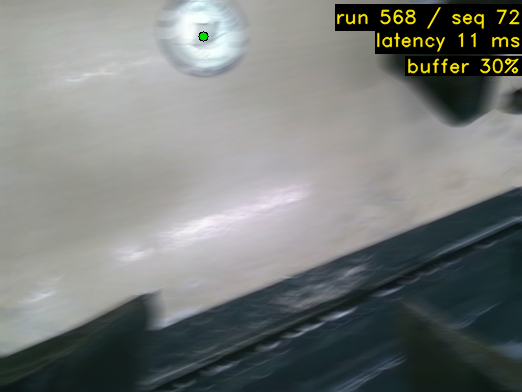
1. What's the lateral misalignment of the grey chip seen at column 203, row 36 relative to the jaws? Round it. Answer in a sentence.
The lateral offset of the grey chip seen at column 203, row 36 from the gripper fingertips is 4 centimeters to the left.
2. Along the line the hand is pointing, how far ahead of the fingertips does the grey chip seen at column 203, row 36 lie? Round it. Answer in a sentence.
Counting only the direction the gripper points, the grey chip seen at column 203, row 36 is ahead of the jaw tips by 14 centimeters.
